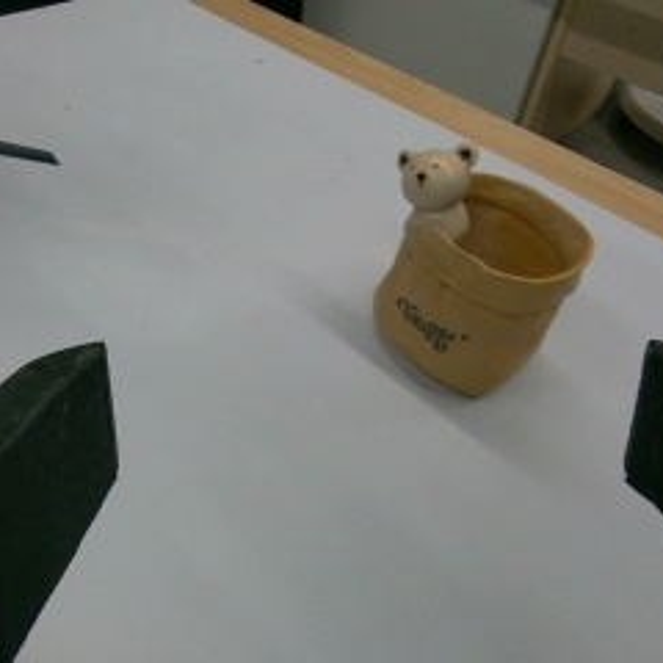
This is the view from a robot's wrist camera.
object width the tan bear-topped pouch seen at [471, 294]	72mm
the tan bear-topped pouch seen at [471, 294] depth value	246mm
